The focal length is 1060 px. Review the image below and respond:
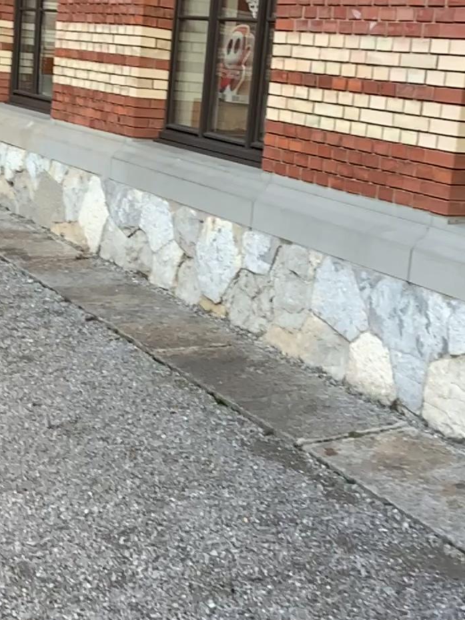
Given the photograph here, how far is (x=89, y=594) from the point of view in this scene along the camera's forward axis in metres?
3.11

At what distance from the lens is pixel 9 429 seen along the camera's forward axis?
4313mm

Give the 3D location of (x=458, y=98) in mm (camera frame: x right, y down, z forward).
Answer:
(1004, -933, 4605)

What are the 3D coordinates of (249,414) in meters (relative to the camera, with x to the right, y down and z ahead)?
(0.07, 0.45, 4.67)

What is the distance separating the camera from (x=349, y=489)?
3.96 meters

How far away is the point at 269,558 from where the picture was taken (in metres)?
3.40

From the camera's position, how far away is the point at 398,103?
4.77m

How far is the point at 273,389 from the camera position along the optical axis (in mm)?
4979

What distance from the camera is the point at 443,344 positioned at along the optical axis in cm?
456

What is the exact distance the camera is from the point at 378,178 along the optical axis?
4.89 m

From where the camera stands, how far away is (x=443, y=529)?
3673 millimetres
